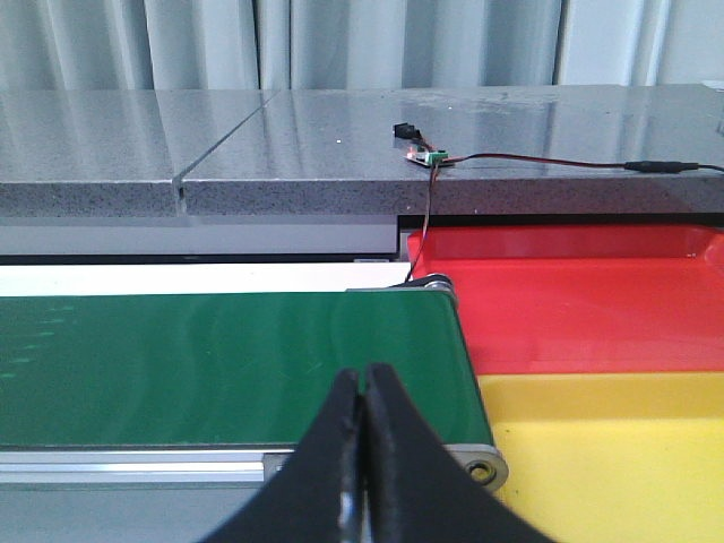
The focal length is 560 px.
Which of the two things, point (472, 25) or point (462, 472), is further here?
point (472, 25)

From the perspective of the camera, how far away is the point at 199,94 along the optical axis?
41.59 inches

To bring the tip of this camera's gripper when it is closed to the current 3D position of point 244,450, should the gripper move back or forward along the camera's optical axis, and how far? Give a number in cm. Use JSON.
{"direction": "forward", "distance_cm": 14.9}

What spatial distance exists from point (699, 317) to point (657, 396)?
0.527 feet

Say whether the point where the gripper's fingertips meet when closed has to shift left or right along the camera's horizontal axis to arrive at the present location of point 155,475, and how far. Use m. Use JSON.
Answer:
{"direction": "left", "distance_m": 0.100}

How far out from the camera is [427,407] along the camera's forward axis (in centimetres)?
28.7

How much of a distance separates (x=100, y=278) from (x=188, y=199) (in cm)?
12.7

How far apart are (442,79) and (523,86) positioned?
167 mm

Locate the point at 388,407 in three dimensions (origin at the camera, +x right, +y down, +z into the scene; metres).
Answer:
(0.005, 0.026, 0.095)

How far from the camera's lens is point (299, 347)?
339 millimetres

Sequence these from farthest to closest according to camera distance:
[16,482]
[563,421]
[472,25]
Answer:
1. [472,25]
2. [563,421]
3. [16,482]

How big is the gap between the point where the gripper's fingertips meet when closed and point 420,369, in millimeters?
206

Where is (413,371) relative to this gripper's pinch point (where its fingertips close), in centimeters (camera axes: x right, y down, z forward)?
(2.8, 3.2, 19.9)

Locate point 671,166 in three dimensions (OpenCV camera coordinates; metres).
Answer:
(0.309, -0.090, 0.555)

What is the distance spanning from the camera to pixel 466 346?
0.340 meters

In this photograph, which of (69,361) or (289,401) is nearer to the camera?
(289,401)

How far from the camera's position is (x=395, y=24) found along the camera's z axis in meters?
1.104

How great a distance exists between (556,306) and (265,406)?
320mm

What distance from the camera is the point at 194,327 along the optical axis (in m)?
0.362

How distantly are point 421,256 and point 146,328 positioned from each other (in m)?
0.282

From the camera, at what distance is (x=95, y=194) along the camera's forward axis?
56.4cm

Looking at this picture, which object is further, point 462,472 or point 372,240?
point 372,240

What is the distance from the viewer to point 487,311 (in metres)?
0.505

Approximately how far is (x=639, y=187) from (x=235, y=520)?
573 millimetres

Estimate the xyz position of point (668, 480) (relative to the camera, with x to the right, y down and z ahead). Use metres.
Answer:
(0.180, 0.129, 0.327)

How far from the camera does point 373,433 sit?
9.0 cm

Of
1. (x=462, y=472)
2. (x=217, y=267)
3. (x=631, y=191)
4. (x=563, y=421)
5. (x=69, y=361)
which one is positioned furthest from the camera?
(x=217, y=267)
